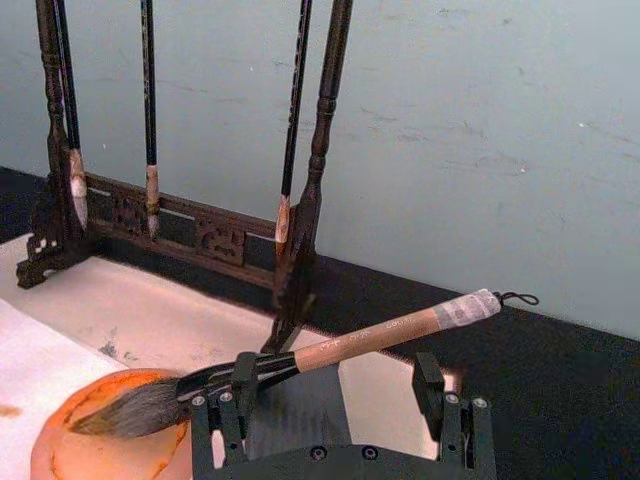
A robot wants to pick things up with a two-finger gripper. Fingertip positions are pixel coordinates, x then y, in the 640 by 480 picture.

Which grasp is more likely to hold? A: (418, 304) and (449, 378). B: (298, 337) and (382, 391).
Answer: A

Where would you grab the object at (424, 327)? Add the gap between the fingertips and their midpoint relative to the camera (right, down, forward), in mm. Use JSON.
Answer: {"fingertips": [[363, 314], [402, 392]], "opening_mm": 62, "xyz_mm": [36, 61, 222]}

